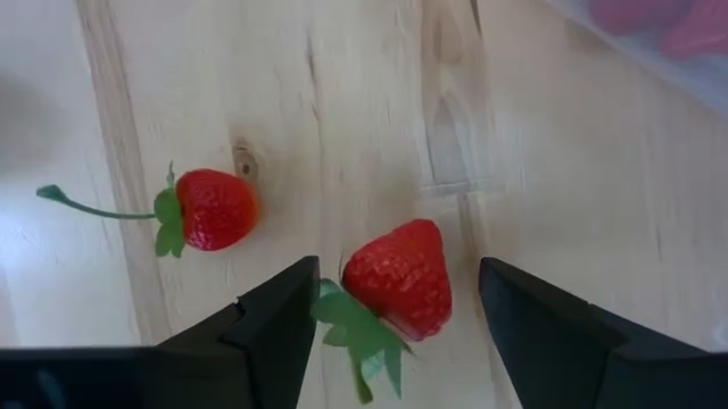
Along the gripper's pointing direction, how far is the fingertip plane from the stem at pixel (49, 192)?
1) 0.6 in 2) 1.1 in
2)
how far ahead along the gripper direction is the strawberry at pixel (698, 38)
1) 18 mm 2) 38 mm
1)
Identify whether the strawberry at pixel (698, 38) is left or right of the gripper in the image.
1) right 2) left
1)
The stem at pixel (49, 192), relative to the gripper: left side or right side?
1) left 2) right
1)
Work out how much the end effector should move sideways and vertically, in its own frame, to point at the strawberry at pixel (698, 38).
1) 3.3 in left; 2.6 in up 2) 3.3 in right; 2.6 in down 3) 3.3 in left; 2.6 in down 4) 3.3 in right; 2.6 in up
4)
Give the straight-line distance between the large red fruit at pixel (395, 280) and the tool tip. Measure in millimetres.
13 mm
